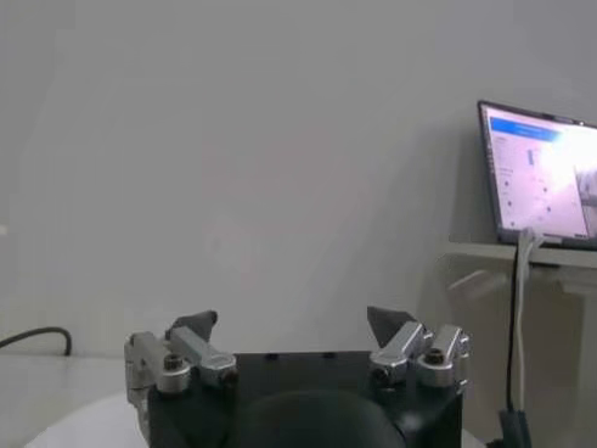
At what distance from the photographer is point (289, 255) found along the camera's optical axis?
628mm

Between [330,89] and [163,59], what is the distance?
257 millimetres

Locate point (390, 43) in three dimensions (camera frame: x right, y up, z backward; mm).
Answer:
(152, 298, -672)

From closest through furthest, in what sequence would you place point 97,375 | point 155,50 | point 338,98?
point 97,375 < point 155,50 < point 338,98

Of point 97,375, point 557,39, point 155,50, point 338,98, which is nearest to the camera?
point 97,375

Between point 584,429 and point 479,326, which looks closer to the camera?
point 584,429

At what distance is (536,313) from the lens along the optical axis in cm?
59.2

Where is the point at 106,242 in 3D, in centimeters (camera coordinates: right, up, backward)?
(-27.6, -2.7, -56.2)

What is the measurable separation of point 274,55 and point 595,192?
1.941ft

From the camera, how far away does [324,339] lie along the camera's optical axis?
2.112 feet

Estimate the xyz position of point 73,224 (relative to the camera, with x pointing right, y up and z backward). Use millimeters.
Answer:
(-318, -1, -551)

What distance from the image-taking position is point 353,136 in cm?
65.4

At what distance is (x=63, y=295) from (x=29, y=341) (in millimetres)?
82

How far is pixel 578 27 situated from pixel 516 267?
569 millimetres

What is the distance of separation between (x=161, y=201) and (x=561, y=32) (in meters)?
0.778

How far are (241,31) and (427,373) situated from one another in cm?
59.2

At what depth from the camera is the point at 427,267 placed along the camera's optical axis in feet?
2.255

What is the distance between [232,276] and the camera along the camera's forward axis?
607mm

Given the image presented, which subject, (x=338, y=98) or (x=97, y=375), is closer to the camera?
(x=97, y=375)

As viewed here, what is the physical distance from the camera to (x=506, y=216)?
62.8cm

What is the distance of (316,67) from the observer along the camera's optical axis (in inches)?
25.15

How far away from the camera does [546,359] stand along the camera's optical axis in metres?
0.603
